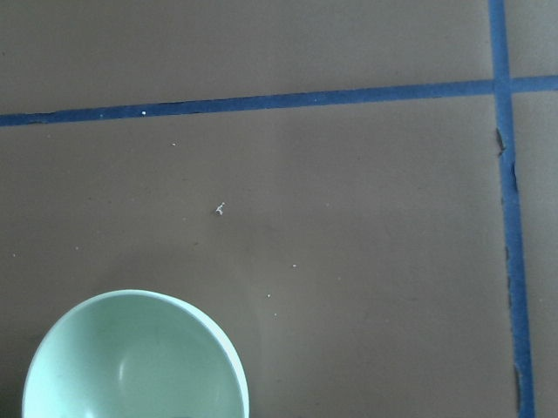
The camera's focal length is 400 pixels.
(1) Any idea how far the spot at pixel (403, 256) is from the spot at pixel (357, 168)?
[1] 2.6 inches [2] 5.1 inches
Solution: 1
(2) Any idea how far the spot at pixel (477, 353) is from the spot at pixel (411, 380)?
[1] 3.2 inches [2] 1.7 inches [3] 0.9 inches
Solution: 2
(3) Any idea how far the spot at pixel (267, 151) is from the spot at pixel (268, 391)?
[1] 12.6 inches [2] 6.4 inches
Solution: 2
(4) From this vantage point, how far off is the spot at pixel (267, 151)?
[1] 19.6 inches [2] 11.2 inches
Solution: 2
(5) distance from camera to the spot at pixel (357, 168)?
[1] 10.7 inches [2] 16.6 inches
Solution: 1
